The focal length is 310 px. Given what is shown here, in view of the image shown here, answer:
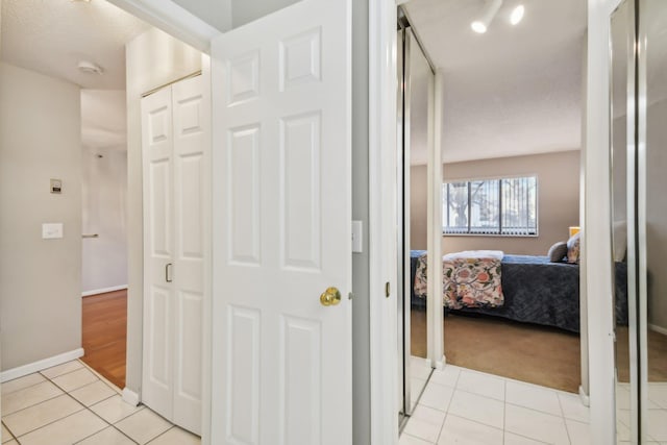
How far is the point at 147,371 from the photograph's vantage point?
1.99 m

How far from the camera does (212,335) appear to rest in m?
1.50

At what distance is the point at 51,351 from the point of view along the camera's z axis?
2.62 meters

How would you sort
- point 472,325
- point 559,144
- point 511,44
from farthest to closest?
point 559,144
point 472,325
point 511,44

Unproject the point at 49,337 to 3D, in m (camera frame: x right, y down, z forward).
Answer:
(-2.39, 0.96, 2.62)

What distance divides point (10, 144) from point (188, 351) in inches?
87.6

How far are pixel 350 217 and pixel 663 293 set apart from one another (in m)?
1.02

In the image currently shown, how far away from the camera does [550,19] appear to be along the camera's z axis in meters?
2.01

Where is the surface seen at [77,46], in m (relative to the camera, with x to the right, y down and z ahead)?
(-1.76, -1.21, 2.14)

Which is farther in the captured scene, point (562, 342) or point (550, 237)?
point (550, 237)

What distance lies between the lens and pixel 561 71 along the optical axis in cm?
271

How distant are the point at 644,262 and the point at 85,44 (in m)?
3.20

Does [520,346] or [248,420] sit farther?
[520,346]

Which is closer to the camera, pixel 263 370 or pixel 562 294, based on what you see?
pixel 263 370

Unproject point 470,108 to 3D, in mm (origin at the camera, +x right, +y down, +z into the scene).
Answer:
(1592, -1320, 3619)

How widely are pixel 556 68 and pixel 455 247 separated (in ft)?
14.4

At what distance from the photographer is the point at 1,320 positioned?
239 cm

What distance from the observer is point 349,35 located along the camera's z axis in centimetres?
112

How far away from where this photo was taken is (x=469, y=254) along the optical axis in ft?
13.1

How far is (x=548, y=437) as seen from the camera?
1.72m

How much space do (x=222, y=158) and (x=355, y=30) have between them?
0.78 metres

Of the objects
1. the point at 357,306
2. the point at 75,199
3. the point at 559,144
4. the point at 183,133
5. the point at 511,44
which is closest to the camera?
the point at 357,306

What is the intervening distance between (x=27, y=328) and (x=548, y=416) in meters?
3.84
